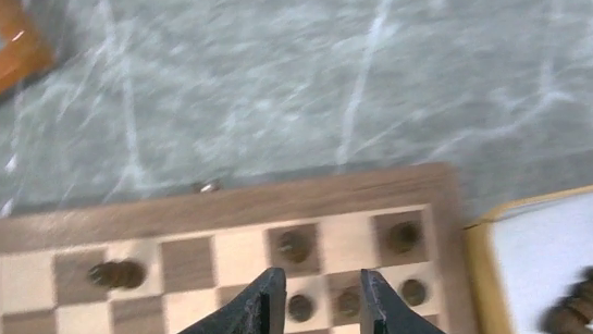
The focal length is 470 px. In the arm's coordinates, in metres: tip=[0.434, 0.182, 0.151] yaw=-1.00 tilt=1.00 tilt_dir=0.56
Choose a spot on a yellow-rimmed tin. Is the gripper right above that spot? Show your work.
Yellow-rimmed tin: pixel (476, 280)
Spot straight below the gripper: (328, 283)
Offset right in the picture ≈ 0.084 m
Offset up in the picture ≈ 0.002 m
Picture right, in the arm's axes = (cos(yaw), sin(yaw)) = (cos(-1.00), sin(-1.00)) = (0.540, -0.841)
Picture up, in the arm's axes = (-sin(yaw), cos(yaw)) = (0.841, 0.540)
Move = offset right × picture right + offset up × picture up = 0.084 × (0.540, -0.841) + 0.002 × (0.841, 0.540) = (0.047, -0.070) m
Goal = tip + move = (0.434, 0.182) + (0.047, -0.070) = (0.481, 0.112) m
Distance to move = √(0.047² + (-0.070)²) = 0.084 m
Lined up (within 0.02 m)? 0.084 ≥ 0.02, so no
